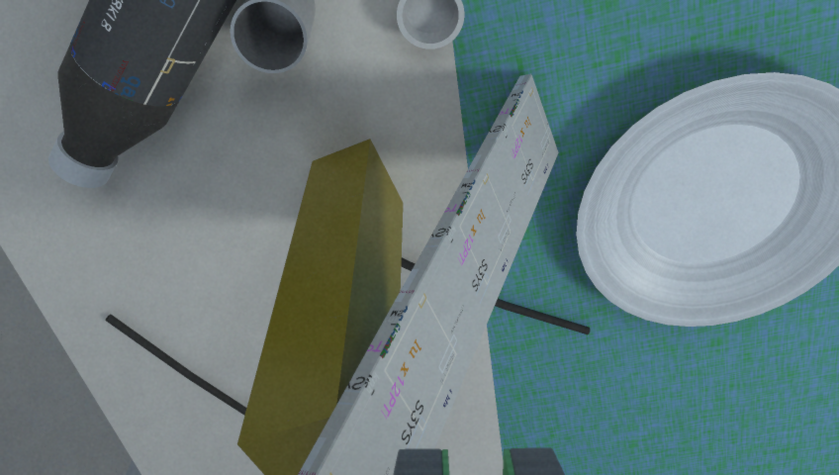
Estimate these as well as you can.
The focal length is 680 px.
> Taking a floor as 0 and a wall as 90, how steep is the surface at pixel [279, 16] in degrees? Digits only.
0
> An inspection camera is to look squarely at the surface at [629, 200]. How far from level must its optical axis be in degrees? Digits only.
66
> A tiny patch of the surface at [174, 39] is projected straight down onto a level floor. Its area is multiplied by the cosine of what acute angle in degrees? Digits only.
31
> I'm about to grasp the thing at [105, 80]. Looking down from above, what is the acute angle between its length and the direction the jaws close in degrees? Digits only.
53
